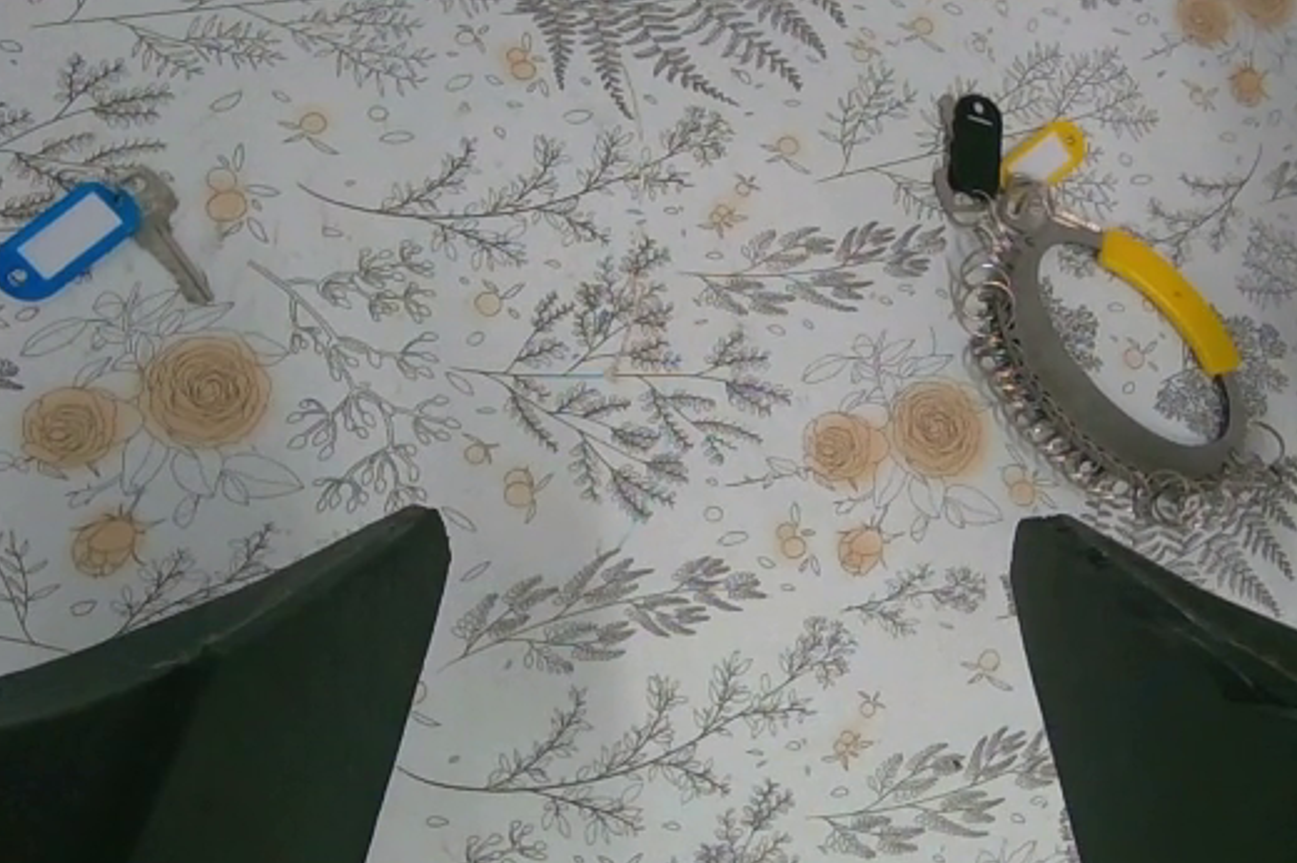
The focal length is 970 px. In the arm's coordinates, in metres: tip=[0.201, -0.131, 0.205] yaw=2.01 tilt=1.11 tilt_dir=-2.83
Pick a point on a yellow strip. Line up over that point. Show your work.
Yellow strip: at (1128, 258)
Going straight down, the gripper lands at: (589, 587)
Error right in the picture ≈ 0.220 m
Error up in the picture ≈ 0.140 m
Picture right, in the arm's axes = (cos(yaw), sin(yaw)) = (cos(2.01), sin(2.01)) = (-0.425, 0.905)
Picture up, in the arm's axes = (-sin(yaw), cos(yaw)) = (-0.905, -0.425)
Move = error right * picture right + error up * picture up = 0.220 * (-0.425, 0.905) + 0.140 * (-0.905, -0.425) = (-0.220, 0.140) m
Goal = tip + move = (0.201, -0.131) + (-0.220, 0.140) = (-0.019, 0.009) m
Length of the move = sqrt((-0.220)^2 + 0.140^2) = 0.261 m
Already lined up (within 0.02 m)? 0.261 >= 0.02, so no
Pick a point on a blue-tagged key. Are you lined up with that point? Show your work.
Blue-tagged key: at (91, 220)
Going straight down, the gripper lands at: (589, 587)
Error right in the picture ≈ -0.170 m
Error up in the picture ≈ 0.116 m
Picture right, in the arm's axes = (cos(yaw), sin(yaw)) = (cos(2.01), sin(2.01)) = (-0.425, 0.905)
Picture up, in the arm's axes = (-sin(yaw), cos(yaw)) = (-0.905, -0.425)
Move = error right * picture right + error up * picture up = -0.170 * (-0.425, 0.905) + 0.116 * (-0.905, -0.425) = (-0.033, -0.203) m
Goal = tip + move = (0.201, -0.131) + (-0.033, -0.203) = (0.168, -0.334) m
Length of the move = sqrt((-0.033)^2 + (-0.203)^2) = 0.206 m
Lined up (within 0.02 m)? 0.206 >= 0.02, so no
